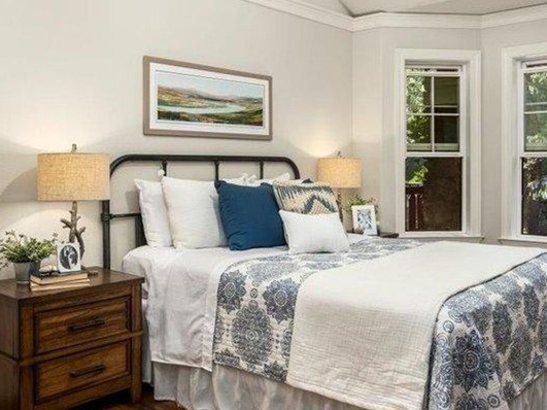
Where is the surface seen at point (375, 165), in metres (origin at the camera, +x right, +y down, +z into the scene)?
(0.91, -0.36, 5.13)

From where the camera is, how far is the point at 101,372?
9.89ft

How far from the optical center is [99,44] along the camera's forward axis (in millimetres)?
3518

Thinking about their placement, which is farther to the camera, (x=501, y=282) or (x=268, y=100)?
(x=268, y=100)

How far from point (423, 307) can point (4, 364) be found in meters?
1.91

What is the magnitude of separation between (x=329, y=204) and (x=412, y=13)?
232 cm

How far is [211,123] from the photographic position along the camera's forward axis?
416 centimetres

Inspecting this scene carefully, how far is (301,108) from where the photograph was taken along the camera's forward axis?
4.81m

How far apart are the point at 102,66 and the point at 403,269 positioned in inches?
84.1

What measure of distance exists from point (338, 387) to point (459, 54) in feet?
12.1

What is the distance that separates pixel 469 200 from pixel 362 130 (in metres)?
1.14

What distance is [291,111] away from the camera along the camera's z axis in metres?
4.73

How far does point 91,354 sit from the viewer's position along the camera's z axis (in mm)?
2972

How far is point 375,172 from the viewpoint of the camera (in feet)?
16.8

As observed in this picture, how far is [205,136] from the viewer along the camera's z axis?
13.6 feet

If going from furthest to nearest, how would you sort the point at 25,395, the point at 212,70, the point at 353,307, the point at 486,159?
the point at 486,159 → the point at 212,70 → the point at 25,395 → the point at 353,307

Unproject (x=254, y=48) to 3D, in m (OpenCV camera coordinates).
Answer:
(-0.13, -1.20, 4.45)

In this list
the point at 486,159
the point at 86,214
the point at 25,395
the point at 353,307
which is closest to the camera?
the point at 353,307

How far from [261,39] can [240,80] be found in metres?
0.42

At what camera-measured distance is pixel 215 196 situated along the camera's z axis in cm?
367

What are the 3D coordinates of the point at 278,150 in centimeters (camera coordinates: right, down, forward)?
(5, -44, 465)

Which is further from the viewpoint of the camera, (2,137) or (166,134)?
(166,134)

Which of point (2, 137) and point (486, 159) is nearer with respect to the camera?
point (2, 137)
